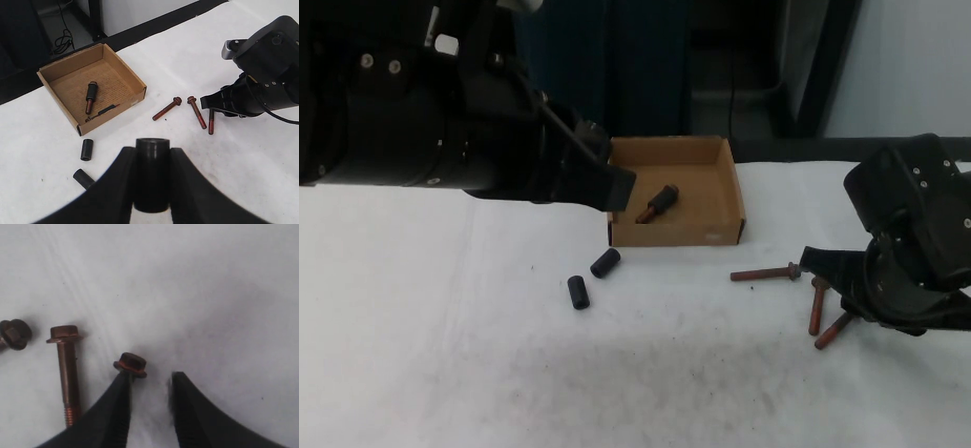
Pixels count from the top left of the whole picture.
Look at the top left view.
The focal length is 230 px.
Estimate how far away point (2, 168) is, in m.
0.376
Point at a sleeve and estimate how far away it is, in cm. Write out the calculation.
Location: (151, 179)
Opposite edges: (151, 213), (153, 138)
Apparent span = √((153 - 151)² + (213 - 138)²) = 75 px
Physical span ≈ 3.3 cm
Depth = focal length · physical span / apparent span = 230 · 3.3 / 75 = 10.1 cm
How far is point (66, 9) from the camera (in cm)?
180.0
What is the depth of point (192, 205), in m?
0.068
